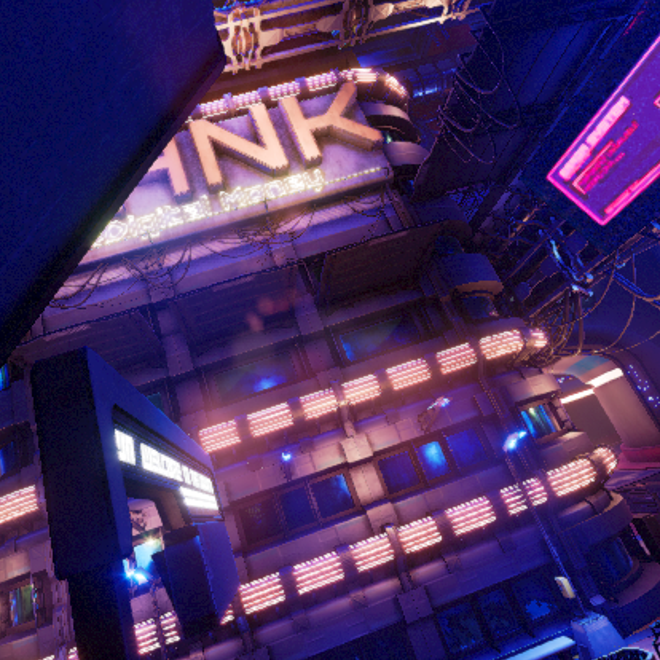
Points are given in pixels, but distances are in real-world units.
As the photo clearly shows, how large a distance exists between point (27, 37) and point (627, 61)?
1691cm

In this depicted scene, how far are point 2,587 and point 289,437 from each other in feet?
35.0

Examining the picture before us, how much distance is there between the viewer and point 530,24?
45.6ft

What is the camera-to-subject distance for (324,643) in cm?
1614

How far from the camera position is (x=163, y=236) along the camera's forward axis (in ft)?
61.5

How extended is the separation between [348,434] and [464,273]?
800 cm

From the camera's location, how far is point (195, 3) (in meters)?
4.24

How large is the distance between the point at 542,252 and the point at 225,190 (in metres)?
14.5

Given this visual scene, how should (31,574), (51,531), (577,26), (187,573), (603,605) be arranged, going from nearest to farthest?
(51,531) < (187,573) < (577,26) < (31,574) < (603,605)

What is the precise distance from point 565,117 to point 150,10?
17220 millimetres

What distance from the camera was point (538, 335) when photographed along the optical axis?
2033 cm

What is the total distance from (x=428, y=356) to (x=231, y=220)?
886cm

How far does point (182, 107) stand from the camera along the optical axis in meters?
4.77

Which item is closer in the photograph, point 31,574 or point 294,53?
point 31,574

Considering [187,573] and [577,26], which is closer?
[187,573]

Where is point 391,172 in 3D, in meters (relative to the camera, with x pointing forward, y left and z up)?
(20.66, -2.42, 6.47)

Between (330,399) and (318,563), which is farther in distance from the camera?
(330,399)

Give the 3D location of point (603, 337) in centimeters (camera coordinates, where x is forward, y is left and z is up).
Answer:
(4723, -2316, -28)

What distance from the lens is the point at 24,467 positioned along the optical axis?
53.9 ft

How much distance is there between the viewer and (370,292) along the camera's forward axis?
1969 cm

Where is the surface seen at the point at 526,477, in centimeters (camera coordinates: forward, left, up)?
(1821, -631, -471)

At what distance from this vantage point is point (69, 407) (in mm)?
2330

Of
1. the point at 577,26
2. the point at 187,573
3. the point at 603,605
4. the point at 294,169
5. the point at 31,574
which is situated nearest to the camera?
the point at 187,573
